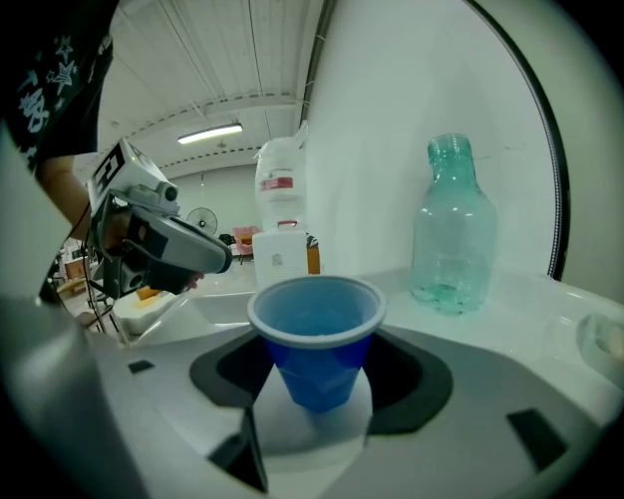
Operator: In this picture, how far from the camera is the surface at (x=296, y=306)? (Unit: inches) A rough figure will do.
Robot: 5 in
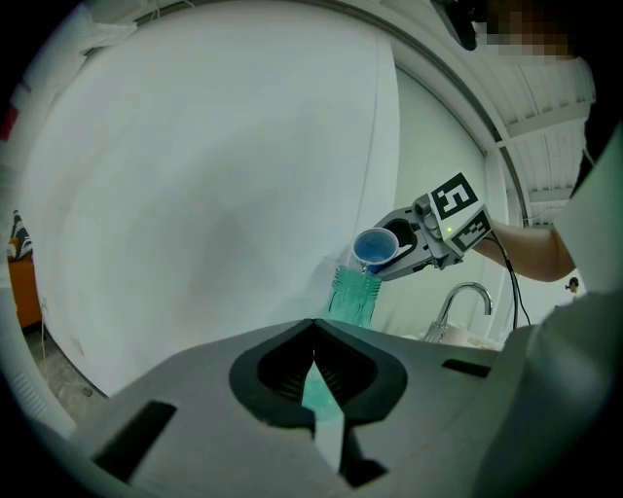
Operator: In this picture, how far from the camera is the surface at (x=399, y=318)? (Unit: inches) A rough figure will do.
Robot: 20 in
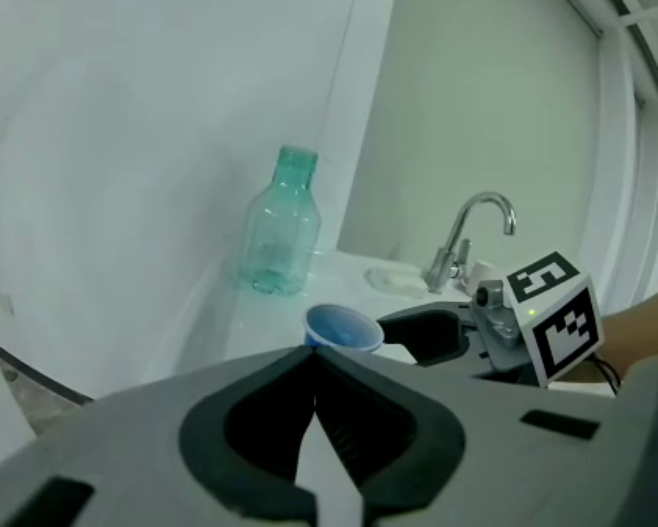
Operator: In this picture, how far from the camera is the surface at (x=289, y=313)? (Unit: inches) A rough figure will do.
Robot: 14 in
